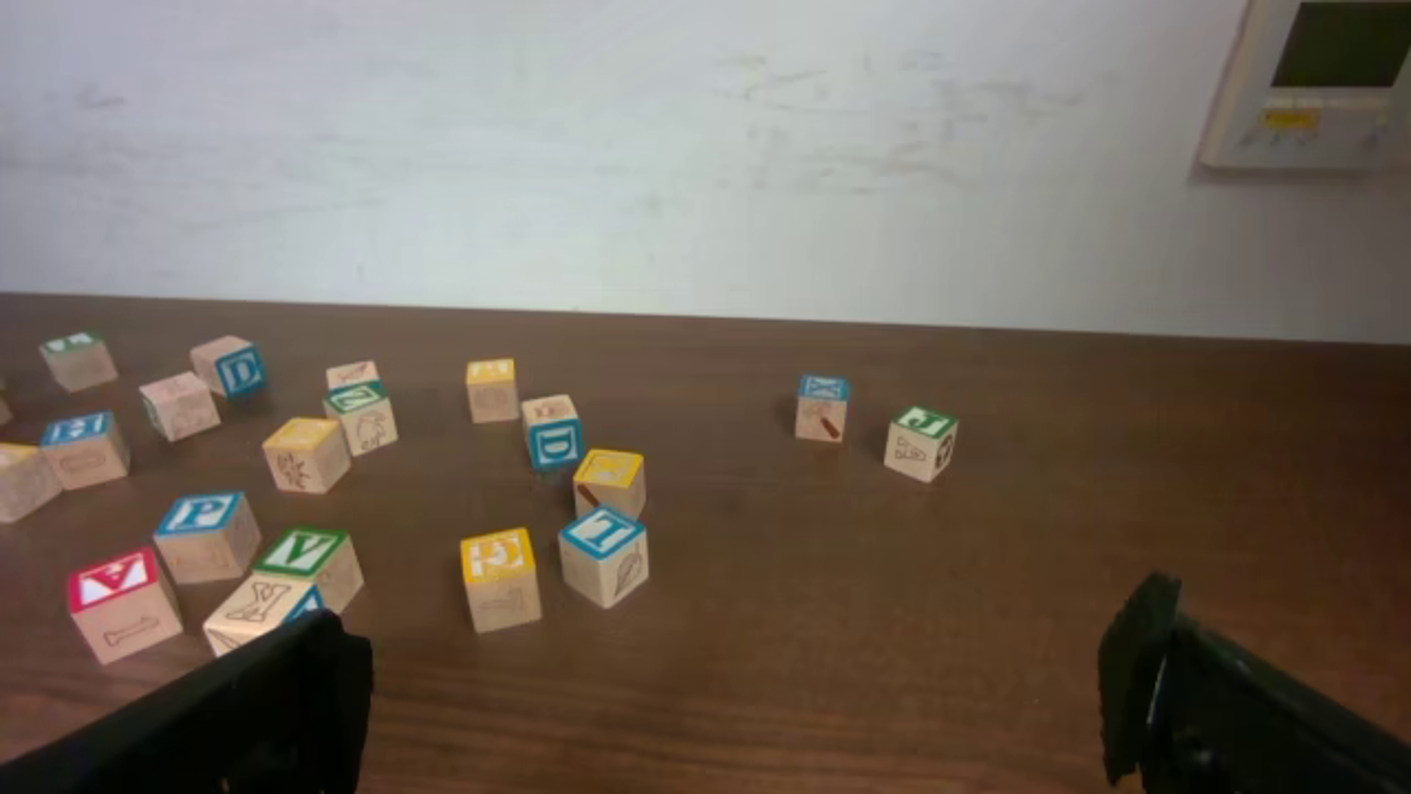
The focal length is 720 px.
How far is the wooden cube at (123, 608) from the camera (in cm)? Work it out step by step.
True size ~ 4.1 cm
Edge pixels: (105, 562), (140, 648)
Size in pixels = sqrt((140 - 105)**2 + (648 - 562)**2) = 93 px
Depth = focal length * true size / size in pixels = 720 * 4.1 / 93 = 31.7 cm
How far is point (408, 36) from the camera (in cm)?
54.8
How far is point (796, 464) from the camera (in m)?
0.44
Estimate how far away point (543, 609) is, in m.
0.33
